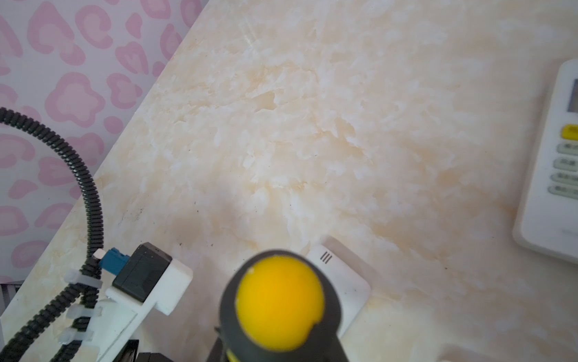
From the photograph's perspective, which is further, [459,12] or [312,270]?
[459,12]

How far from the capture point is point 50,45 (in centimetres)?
35.9

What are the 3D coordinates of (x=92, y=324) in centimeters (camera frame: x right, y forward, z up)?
(-13.6, 14.7, -9.2)

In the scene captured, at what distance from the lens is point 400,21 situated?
26.8 centimetres

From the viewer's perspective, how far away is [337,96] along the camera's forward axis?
0.261 m

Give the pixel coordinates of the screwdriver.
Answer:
(279, 302)

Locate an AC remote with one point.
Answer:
(567, 162)

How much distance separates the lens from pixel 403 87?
0.237m

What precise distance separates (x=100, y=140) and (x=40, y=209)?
0.163 meters

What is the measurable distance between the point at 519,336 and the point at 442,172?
0.356 feet

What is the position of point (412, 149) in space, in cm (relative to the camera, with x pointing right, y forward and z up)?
(10.7, 21.1, 2.5)

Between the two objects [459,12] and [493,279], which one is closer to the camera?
[493,279]

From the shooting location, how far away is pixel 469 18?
0.239m

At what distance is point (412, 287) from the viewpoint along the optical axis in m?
0.174

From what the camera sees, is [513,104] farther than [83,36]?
No

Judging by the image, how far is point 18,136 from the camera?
360 millimetres

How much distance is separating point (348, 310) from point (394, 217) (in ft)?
0.261

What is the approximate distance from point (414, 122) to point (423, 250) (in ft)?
0.353

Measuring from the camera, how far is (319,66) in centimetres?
28.7
